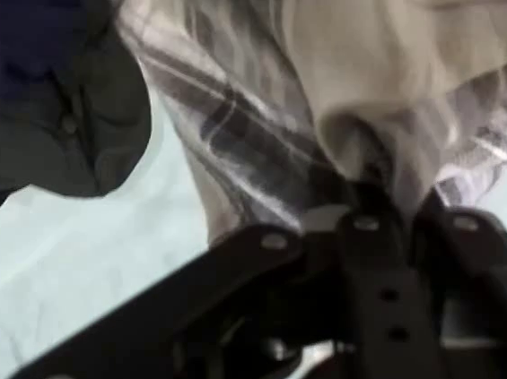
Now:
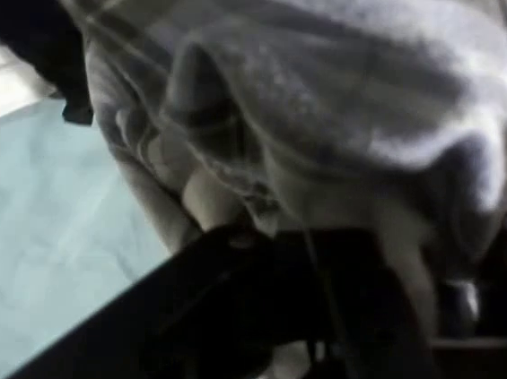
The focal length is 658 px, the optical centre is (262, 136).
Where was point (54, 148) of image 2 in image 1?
out of view
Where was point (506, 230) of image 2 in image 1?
on the gripper
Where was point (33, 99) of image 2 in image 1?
out of view
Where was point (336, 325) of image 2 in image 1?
on the gripper
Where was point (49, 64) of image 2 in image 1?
out of view
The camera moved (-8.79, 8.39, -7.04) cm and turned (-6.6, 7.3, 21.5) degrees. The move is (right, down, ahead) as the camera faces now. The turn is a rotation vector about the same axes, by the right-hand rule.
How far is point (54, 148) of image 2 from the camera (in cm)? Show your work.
In image 1: out of view, so can't triangulate
Estimated depth ~ 57.9 cm
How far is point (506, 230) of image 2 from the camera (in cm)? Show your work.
In image 1: it moves with the camera, so can't triangulate
Estimated depth ~ 12.7 cm
